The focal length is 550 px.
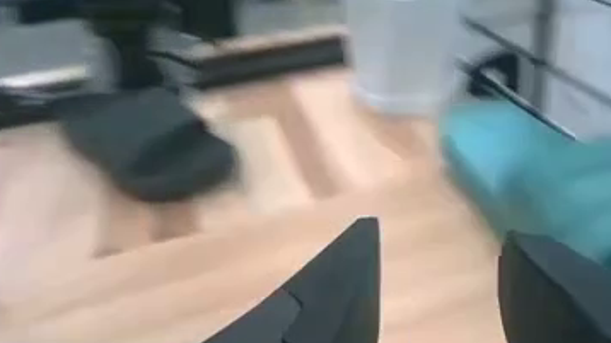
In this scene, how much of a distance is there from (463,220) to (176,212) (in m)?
0.250

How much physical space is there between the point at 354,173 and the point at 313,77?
233 mm

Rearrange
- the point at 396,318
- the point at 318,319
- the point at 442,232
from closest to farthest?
the point at 318,319 < the point at 396,318 < the point at 442,232

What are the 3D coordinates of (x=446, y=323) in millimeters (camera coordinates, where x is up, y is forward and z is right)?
(-83, 298, 77)

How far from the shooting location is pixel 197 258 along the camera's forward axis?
0.374 metres

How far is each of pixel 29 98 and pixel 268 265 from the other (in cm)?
46.5

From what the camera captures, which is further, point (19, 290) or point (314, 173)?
point (314, 173)

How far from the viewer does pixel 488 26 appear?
320.0 cm

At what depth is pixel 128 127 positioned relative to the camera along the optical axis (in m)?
0.545

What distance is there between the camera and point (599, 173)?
286mm

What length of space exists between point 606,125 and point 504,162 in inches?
81.43

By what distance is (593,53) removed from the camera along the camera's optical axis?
8.907 feet

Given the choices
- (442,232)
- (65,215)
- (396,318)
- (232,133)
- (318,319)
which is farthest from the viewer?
(232,133)

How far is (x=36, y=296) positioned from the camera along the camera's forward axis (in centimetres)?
36.4

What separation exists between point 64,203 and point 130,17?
0.240 meters

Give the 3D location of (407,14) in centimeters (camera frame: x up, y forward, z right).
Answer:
(15.2, 52.2, 9.9)

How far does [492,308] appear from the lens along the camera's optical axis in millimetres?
301

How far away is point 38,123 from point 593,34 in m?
3.038

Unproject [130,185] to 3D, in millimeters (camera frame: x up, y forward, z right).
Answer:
(-11, 512, -150)

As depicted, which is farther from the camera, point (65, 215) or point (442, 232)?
point (65, 215)

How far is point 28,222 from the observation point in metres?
0.510

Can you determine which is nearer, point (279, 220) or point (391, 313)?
point (391, 313)

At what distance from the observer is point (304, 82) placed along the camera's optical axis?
0.698 metres
